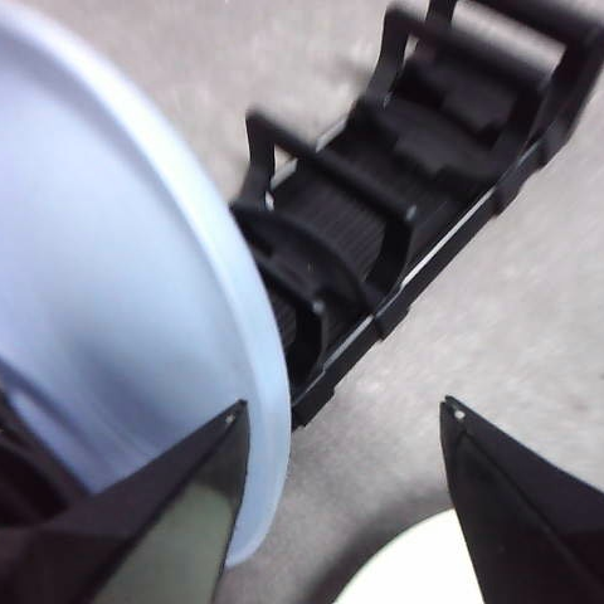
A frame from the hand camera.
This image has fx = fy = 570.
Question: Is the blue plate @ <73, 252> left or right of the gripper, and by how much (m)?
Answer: I'd say 0.103 metres left.

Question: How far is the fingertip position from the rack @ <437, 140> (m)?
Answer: Estimated at 0.266 metres.

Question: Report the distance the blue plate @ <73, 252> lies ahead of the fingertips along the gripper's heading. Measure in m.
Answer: Around 0.096 metres forward.

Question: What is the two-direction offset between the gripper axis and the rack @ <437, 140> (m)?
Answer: The gripper should go 0.057 metres right and 0.042 metres up.

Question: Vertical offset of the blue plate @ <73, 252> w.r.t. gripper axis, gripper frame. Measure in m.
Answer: That's 0.013 metres up, gripper frame.

